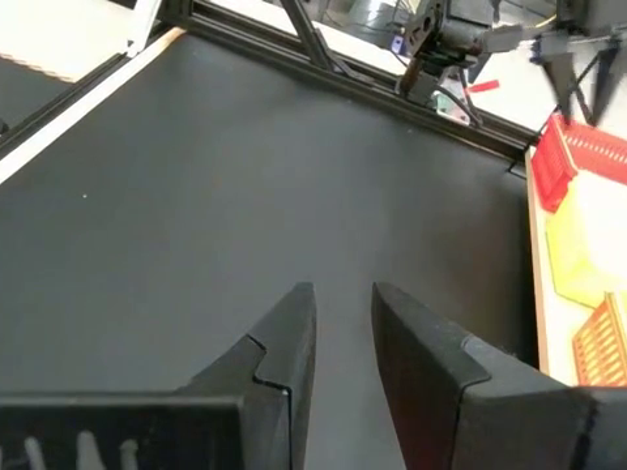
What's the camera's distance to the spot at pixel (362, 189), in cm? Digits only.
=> 48.1
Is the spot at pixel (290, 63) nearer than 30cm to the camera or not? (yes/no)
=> No.
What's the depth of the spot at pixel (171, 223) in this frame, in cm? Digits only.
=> 38.3
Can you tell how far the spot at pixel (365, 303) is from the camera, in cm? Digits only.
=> 38.1
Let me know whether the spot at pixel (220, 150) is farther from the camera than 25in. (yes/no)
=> No.
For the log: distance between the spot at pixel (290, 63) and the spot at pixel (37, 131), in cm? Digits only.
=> 33.3
